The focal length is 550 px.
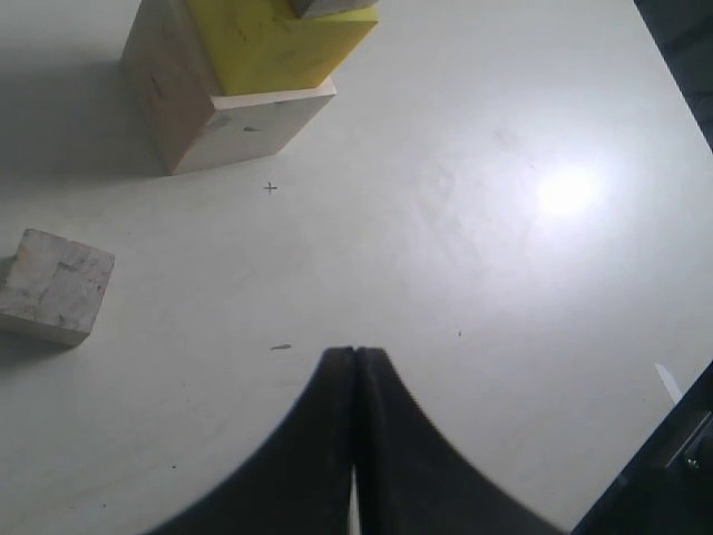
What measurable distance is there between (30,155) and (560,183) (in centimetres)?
46.1

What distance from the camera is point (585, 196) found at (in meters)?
0.571

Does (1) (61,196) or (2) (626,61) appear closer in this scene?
(1) (61,196)

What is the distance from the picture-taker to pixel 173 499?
10.85 inches

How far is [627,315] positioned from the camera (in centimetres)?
54.4

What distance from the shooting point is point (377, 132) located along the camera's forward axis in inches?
17.18

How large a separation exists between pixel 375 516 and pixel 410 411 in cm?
2.3

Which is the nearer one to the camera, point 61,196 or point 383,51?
point 61,196

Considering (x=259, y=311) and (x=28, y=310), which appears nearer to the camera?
(x=28, y=310)

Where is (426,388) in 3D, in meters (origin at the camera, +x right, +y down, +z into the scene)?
(0.050, 0.102, 0.382)

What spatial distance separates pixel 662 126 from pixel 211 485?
0.705m

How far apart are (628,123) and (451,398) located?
1.530ft

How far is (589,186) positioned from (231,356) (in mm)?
434

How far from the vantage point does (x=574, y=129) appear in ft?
1.976

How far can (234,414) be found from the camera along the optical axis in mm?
305

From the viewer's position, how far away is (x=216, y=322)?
316mm

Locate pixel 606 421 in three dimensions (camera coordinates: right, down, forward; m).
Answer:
(0.216, 0.154, 0.475)

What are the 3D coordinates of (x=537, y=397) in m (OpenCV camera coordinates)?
(0.146, 0.123, 0.439)

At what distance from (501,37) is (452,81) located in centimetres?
11.6

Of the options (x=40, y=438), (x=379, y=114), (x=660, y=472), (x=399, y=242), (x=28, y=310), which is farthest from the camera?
(x=660, y=472)

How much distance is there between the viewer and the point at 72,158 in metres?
0.301

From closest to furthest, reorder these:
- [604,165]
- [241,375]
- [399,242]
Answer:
[241,375] → [399,242] → [604,165]

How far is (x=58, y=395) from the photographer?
0.862 ft
